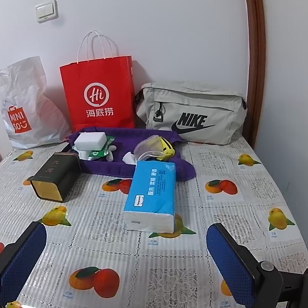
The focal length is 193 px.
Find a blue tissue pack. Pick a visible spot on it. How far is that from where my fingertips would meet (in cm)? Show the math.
Where the fingertips would meet: at (128, 221), depth ≈ 12.9 cm
Blue tissue pack: at (152, 193), depth ≈ 34.9 cm
Forward = object depth - fingertip depth = 34.9 - 12.9 = 22.0 cm
Right of the fingertips ≈ 4.5 cm
Down from the fingertips ≈ 0.9 cm
Total distance = √(forward² + right² + down²) = √(22.0² + 4.5² + 0.9²) = 22.5 cm
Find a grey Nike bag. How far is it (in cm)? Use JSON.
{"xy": [191, 112], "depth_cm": 56.1}
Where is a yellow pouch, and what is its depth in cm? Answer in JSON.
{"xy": [160, 145], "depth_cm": 52.1}
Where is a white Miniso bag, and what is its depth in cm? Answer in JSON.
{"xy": [26, 109], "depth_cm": 55.6}
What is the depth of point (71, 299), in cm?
24.5
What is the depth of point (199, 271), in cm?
26.7
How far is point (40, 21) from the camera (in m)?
0.54
